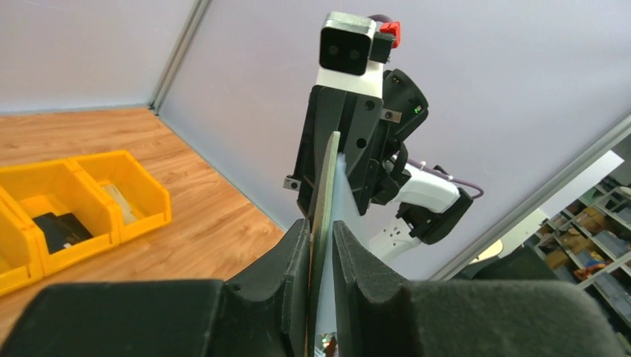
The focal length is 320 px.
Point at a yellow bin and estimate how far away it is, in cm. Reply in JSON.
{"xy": [42, 186], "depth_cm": 56.3}
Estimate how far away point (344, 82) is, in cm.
27.0
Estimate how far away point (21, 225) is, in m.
0.445
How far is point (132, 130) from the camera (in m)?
0.869
